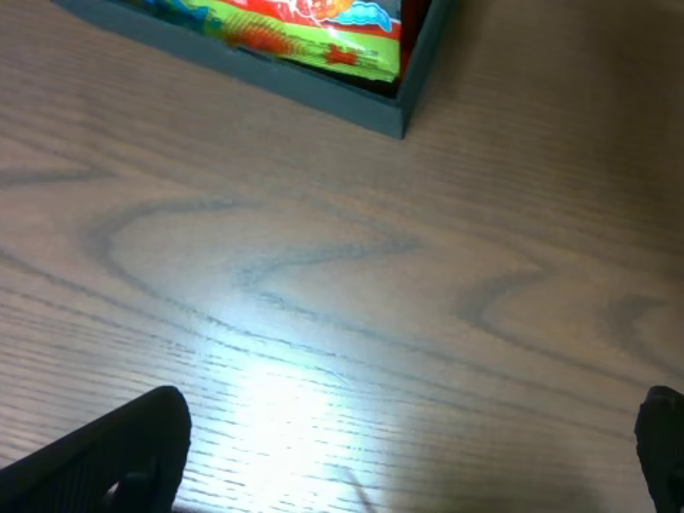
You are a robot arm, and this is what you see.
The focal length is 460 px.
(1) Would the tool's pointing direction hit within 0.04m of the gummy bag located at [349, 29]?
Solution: no
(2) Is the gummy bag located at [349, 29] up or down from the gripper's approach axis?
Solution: Go up.
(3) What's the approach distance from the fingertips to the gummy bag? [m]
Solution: Estimated 0.155m.
